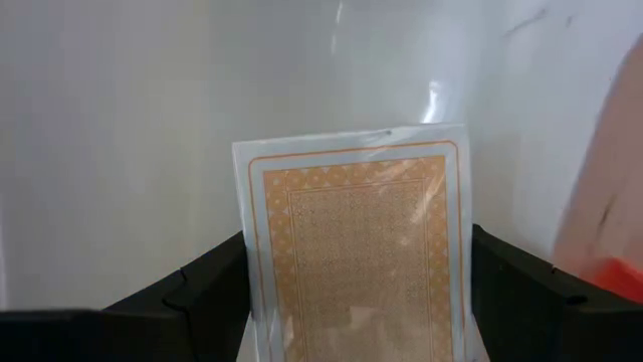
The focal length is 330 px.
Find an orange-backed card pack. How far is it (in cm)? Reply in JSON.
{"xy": [356, 197], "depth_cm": 8.9}
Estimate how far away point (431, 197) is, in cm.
9.0
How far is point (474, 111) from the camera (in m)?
0.131
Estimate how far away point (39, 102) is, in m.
0.154
